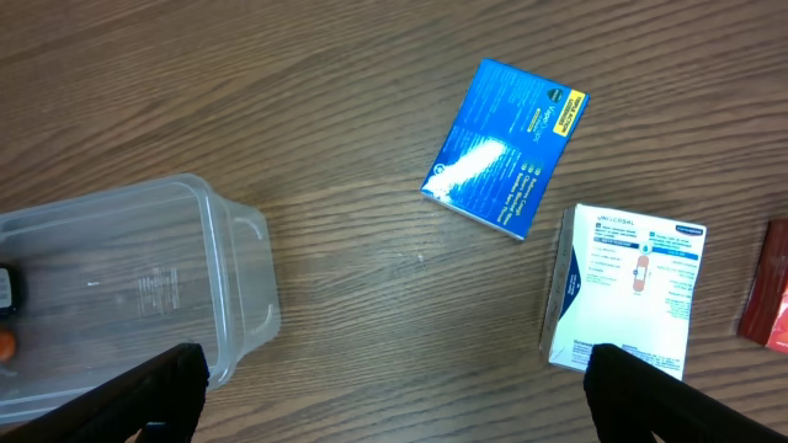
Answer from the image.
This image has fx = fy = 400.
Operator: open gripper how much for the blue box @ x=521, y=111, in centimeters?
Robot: about 7.7 cm
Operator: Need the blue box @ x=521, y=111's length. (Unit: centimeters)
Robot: about 11.1 cm
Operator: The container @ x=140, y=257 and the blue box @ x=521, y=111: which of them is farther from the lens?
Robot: the container
